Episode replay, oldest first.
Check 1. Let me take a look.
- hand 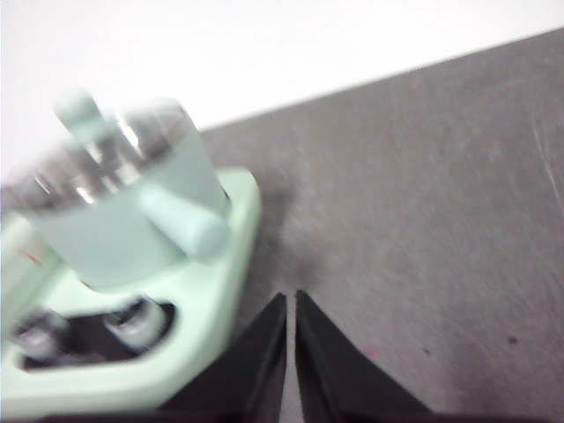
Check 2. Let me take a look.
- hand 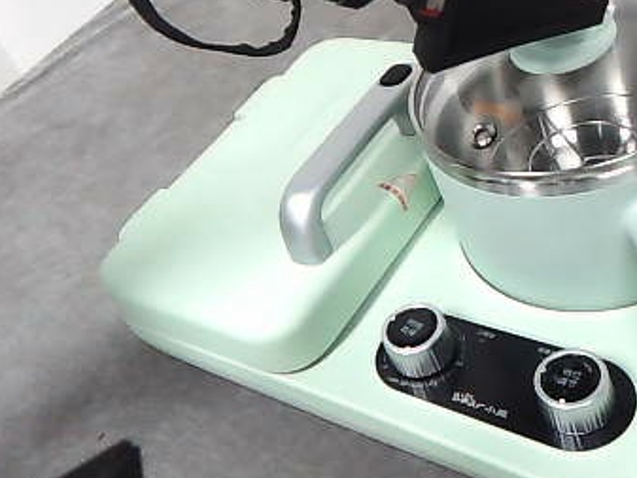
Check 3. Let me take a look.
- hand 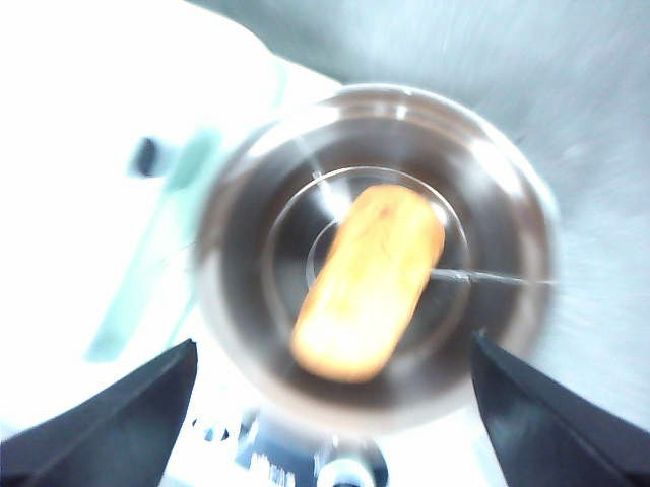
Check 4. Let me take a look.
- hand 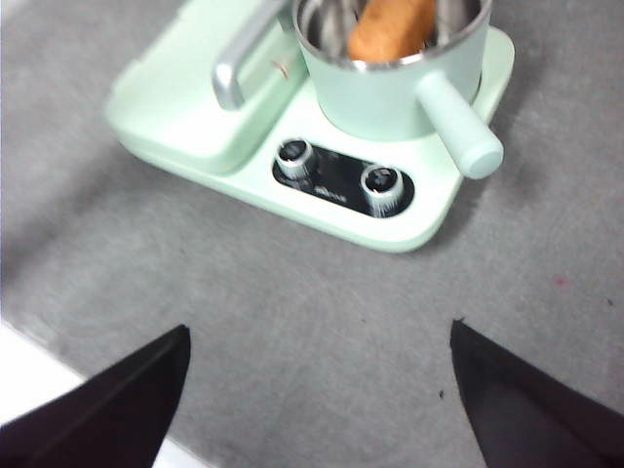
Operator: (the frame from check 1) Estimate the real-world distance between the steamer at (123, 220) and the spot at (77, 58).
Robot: 577 mm
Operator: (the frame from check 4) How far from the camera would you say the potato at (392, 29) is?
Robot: 344 mm
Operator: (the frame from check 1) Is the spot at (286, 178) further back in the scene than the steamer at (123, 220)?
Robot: yep
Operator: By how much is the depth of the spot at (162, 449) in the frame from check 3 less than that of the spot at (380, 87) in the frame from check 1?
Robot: 558 mm
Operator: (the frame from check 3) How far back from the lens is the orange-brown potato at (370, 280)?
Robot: 196 mm
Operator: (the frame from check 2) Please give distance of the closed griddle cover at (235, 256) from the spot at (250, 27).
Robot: 467 mm
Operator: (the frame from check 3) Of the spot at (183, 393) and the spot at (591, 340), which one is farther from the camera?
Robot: the spot at (591, 340)
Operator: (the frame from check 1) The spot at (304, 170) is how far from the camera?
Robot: 512 mm
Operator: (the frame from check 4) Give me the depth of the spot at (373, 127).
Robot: 380 mm
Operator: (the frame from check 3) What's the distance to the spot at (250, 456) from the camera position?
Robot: 281 mm
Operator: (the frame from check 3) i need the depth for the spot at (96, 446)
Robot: 79 mm
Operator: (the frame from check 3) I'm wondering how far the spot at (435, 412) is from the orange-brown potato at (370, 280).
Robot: 65 mm
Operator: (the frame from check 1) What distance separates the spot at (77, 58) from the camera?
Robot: 724 mm
